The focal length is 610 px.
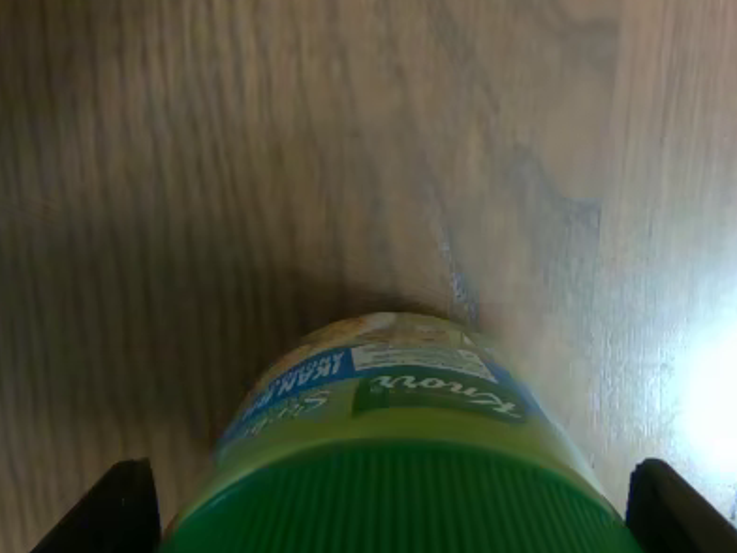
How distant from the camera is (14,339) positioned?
138 mm

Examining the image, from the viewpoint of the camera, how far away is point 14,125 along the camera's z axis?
0.132 meters

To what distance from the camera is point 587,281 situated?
0.409 ft

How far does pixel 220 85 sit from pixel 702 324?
0.111 m

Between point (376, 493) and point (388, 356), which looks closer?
point (376, 493)

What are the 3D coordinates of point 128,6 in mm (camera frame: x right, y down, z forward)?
(-48, -54, 126)

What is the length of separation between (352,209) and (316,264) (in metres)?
0.014

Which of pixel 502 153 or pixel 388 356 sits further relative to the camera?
pixel 502 153

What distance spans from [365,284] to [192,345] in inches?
1.57

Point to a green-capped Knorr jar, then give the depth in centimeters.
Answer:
(390, 520), 6.1 centimeters

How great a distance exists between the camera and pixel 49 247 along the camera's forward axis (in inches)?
5.30

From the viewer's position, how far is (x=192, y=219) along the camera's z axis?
131mm

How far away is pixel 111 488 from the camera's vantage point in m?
0.080

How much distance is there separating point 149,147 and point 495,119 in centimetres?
7.1

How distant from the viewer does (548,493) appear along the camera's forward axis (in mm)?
69

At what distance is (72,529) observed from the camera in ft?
0.235

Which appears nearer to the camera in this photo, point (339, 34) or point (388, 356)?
point (388, 356)

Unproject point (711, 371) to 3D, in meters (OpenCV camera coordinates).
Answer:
(0.073, 0.020, 0.124)
